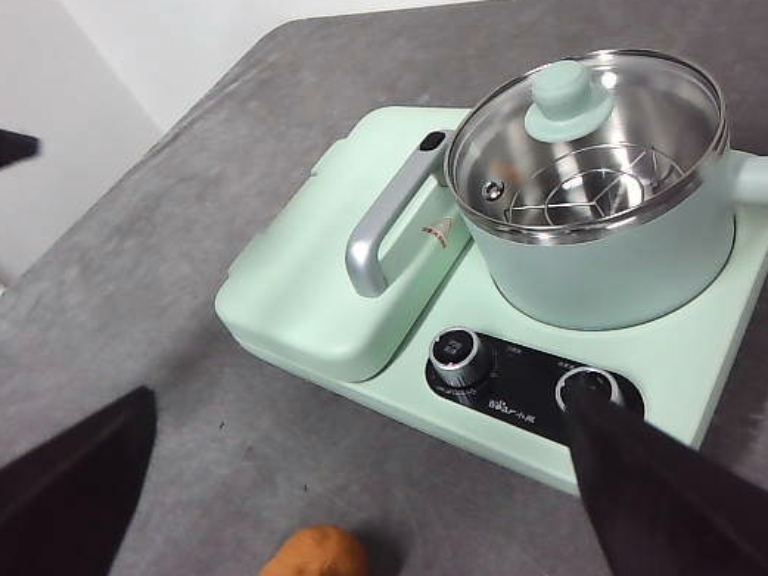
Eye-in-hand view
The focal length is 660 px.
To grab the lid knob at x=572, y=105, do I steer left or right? Right
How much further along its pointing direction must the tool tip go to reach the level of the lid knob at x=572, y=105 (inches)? Approximately 10.4 inches
